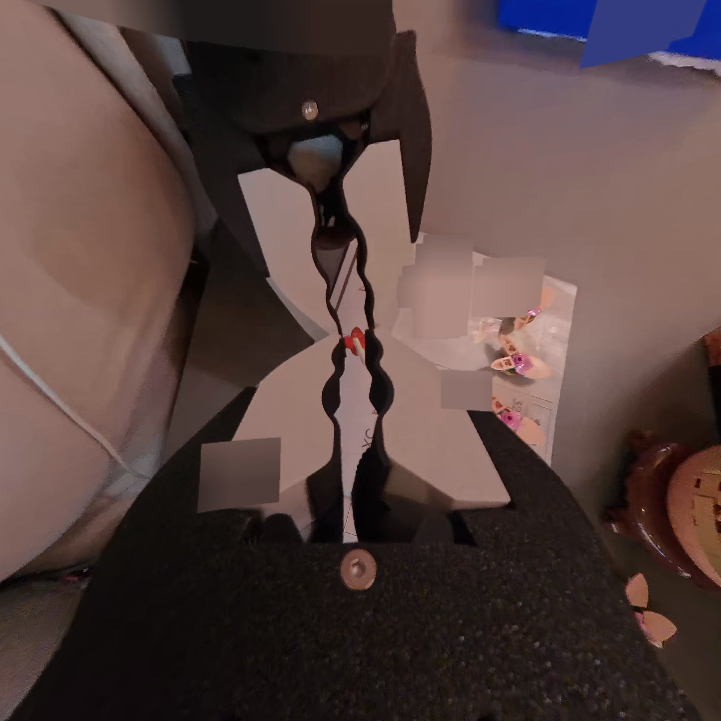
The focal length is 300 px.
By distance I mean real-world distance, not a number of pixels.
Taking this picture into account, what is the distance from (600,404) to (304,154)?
0.813 ft

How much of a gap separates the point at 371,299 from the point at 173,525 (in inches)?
4.53

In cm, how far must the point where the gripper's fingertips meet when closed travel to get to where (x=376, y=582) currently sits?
10.6

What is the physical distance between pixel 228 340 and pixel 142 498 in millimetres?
158

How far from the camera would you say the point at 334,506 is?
18.6 centimetres

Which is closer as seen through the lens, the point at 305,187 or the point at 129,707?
the point at 129,707

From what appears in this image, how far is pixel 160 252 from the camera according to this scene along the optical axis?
0.162m

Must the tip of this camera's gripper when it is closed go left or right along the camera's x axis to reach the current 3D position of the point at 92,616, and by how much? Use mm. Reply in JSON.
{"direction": "left", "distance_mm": 40}

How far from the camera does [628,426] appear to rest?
21.6 cm

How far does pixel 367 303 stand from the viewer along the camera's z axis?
0.505ft

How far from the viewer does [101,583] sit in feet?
0.166

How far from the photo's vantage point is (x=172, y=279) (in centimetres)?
18.0

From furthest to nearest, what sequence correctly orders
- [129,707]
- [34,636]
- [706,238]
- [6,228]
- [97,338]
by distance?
1. [706,238]
2. [34,636]
3. [97,338]
4. [6,228]
5. [129,707]

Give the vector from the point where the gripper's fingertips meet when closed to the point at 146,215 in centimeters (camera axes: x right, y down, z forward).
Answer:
(-10.5, -6.2, 0.8)

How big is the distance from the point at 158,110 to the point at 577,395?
0.983 ft

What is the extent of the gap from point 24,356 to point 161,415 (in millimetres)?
93

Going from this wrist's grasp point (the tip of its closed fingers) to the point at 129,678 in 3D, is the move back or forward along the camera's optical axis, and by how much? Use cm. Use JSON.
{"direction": "back", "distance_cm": 10.4}

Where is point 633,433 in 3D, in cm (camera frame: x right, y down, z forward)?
(18.5, 5.0, 20.5)

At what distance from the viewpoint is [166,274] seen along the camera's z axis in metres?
0.173

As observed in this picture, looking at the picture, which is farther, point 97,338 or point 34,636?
point 34,636

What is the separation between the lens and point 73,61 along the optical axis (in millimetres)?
115

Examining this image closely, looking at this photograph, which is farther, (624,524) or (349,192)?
(624,524)

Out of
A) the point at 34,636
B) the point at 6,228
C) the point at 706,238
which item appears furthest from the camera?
the point at 706,238

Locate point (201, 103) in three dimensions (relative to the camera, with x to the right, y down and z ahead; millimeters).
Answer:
(-58, -93, 110)

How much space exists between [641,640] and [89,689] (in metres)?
0.076

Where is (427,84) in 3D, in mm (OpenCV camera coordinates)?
(61, -253, 277)

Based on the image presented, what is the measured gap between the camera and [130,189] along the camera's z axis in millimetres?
142
